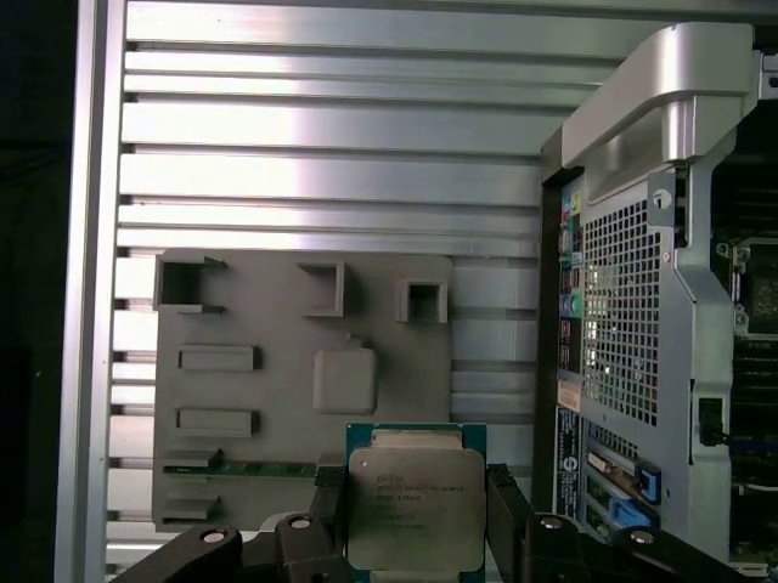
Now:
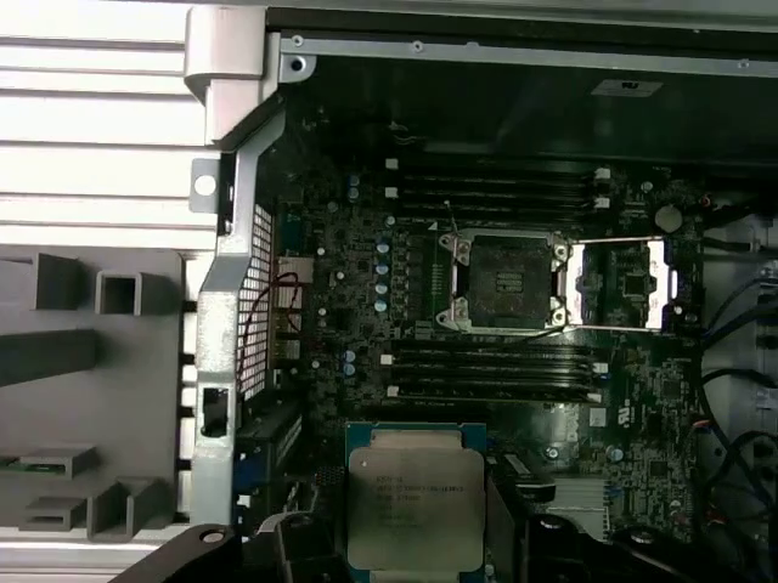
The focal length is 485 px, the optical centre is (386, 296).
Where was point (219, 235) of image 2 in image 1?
[676, 246]
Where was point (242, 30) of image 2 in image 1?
[730, 48]
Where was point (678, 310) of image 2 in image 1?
out of view
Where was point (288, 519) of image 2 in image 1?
on the gripper
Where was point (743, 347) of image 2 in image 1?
out of view
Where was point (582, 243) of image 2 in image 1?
out of view
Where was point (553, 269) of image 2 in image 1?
out of view
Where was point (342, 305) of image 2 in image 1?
hidden
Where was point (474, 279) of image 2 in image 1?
[752, 287]
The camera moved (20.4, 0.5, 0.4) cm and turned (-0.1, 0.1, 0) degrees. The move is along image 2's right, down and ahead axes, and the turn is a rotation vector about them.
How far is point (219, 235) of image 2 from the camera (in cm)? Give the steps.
In image 1: (676, 246)
Lens distortion: small
Without the rotation = (676, 246) rotated by (0.1, -0.1, 0) degrees = (675, 245)
Disparity in x = 675 - 219 = 456 px
Pixels from centre = 675 - 386 = 289 px
Depth = (focal length · move right - pixels from centre · move ahead) / disparity = (485 · 20.4 - 289 · 0.4) / 456 = (9894 - 115.6) / 456 = 9778.4 / 456 = 21.4 cm
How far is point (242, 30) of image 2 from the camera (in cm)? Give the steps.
In image 1: (730, 48)
Lens distortion: small
Without the rotation = (730, 48) rotated by (0.1, -0.1, 0) degrees = (729, 47)
Disparity in x = 729 - 242 = 487 px
Pixels from centre = 729 - 386 = 343 px
Depth = (focal length · move right - pixels from centre · move ahead) / disparity = (485 · 20.4 - 343 · 0.4) / 487 = (9894 - 137.2) / 487 = 9756.8 / 487 = 20.0 cm
